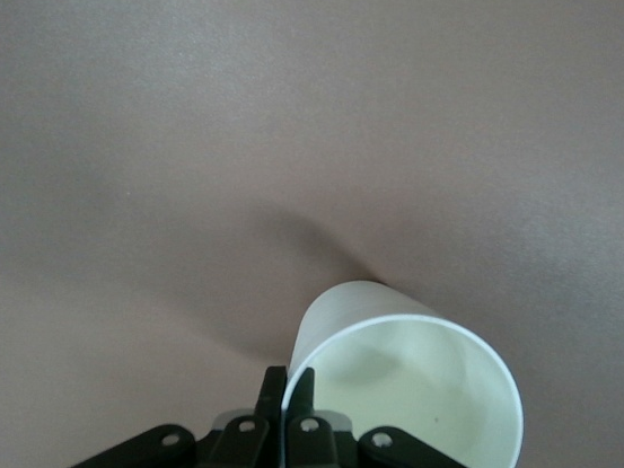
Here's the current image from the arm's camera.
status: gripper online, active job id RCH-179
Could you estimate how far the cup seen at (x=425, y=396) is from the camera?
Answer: 0.182 m
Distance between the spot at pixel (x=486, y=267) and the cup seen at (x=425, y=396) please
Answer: 0.069 m
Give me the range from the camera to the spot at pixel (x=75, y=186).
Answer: 0.210 m
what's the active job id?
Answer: the active job id is RCH-179.
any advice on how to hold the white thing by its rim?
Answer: gently, without squeezing hard
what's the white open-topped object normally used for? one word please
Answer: drinking
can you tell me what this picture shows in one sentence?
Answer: a white cup is at the black gripper's fingers, in front of a plain greyish-beige surface.
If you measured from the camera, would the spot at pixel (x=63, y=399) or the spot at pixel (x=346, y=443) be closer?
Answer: the spot at pixel (x=346, y=443)
